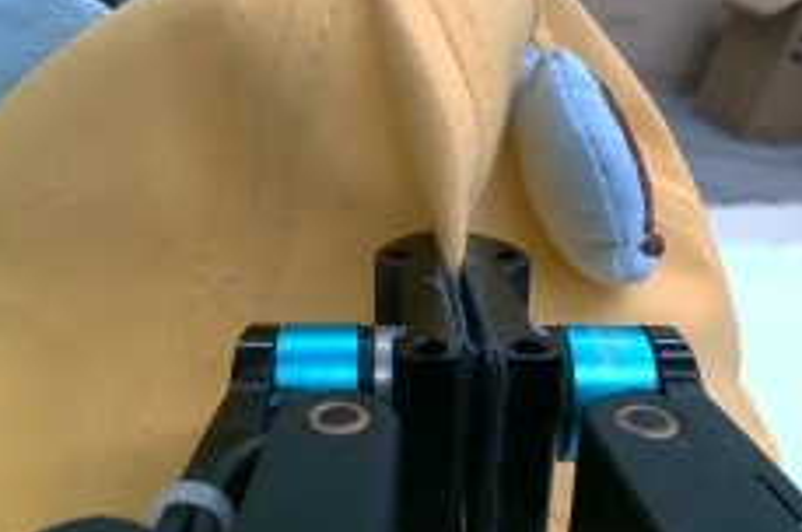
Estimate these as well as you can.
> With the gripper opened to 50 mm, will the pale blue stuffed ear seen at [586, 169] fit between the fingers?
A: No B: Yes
B
